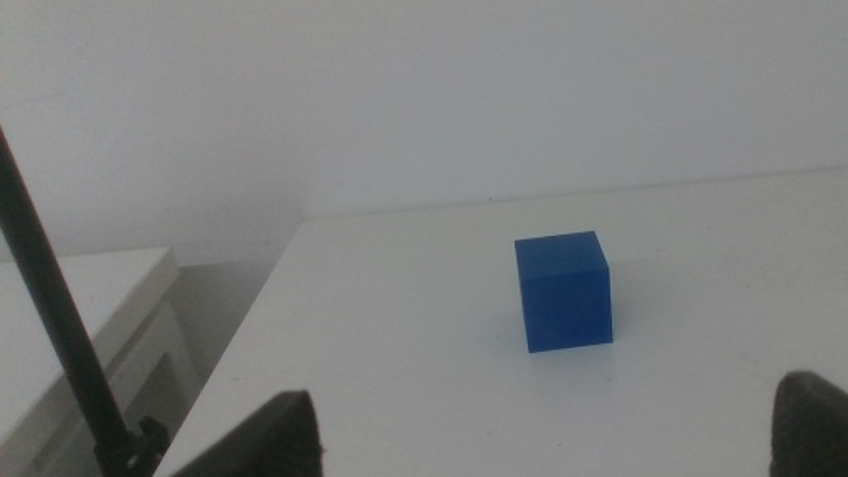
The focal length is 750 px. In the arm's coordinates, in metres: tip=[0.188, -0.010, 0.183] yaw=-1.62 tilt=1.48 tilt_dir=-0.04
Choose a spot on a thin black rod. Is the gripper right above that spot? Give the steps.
Thin black rod: pixel (60, 321)
Spot straight below the gripper: below the image
Error right in the image ≈ -0.268 m
Error up in the image ≈ 0.254 m
Image right, in the arm's axes = (cos(yaw), sin(yaw)) = (cos(-1.62), sin(-1.62)) = (-0.049, -0.999)
Image up, in the arm's axes = (-sin(yaw), cos(yaw)) = (0.999, -0.049)
Move = error right × image right + error up × image up = -0.268 × (-0.049, -0.999) + 0.254 × (0.999, -0.049) = (0.267, 0.255) m
New position = tip + move = (0.188, -0.010) + (0.267, 0.255) = (0.455, 0.245) m
Distance to move = √(0.267² + 0.255²) = 0.369 m
Lined up (within 0.02 m)? 0.369 ≥ 0.02, so no
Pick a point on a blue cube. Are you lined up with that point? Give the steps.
Blue cube: pixel (563, 291)
Spot straight below the gripper: below the image
Error right in the image ≈ 0.006 m
Error up in the image ≈ 0.270 m
Image right, in the arm's axes = (cos(yaw), sin(yaw)) = (cos(-1.62), sin(-1.62)) = (-0.049, -0.999)
Image up, in the arm's axes = (-sin(yaw), cos(yaw)) = (0.999, -0.049)
Move = error right × image right + error up × image up = 0.006 × (-0.049, -0.999) + 0.270 × (0.999, -0.049) = (0.269, -0.019) m
New position = tip + move = (0.188, -0.010) + (0.269, -0.019) = (0.457, -0.029) m
Distance to move = √(0.269² + (-0.019)²) = 0.270 m
Lined up (within 0.02 m)? 0.270 ≥ 0.02, so no
